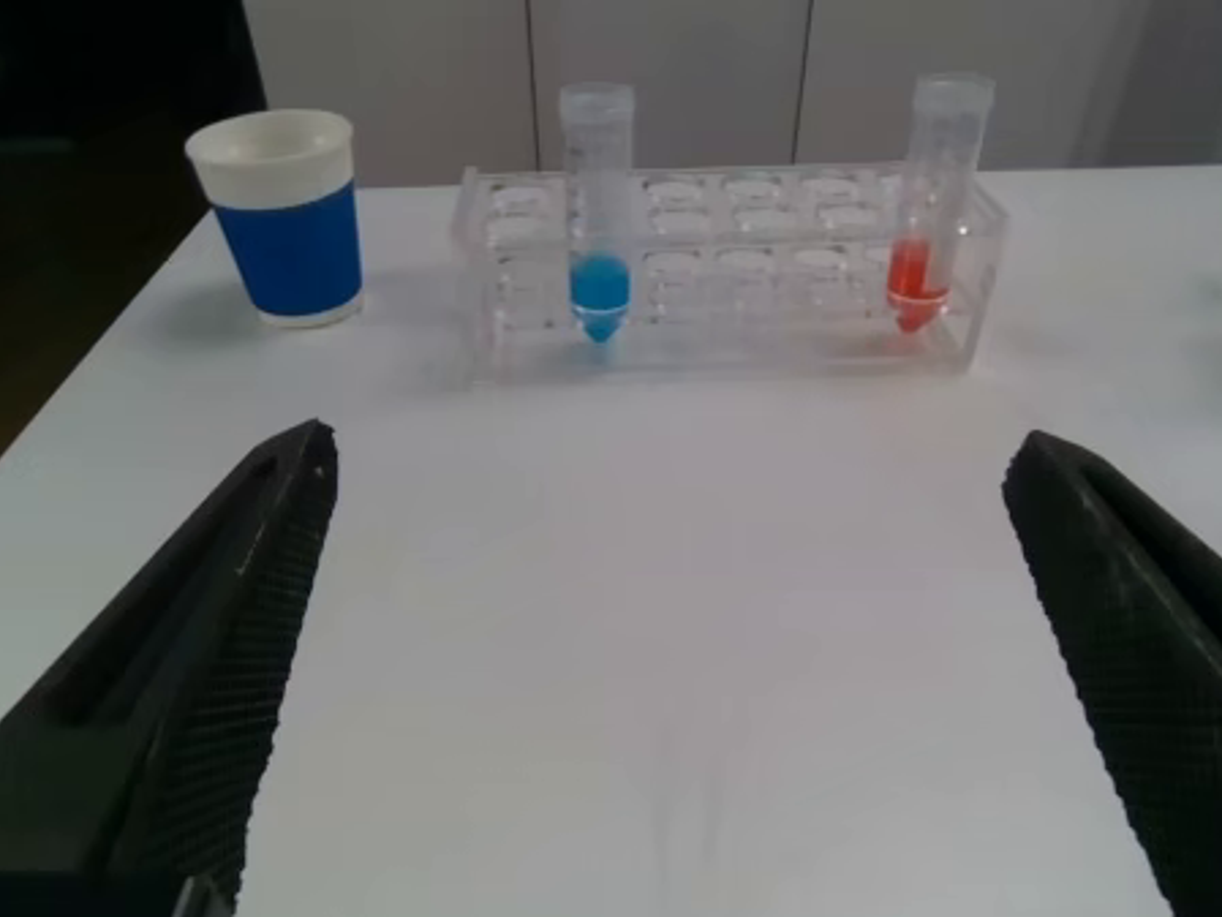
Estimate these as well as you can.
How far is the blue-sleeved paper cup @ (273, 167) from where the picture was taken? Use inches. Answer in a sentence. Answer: The distance from the camera to the blue-sleeved paper cup @ (273, 167) is 15.7 in.
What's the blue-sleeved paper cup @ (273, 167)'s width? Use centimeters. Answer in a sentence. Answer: The physical width of the blue-sleeved paper cup @ (273, 167) comes out to 6.4 cm.
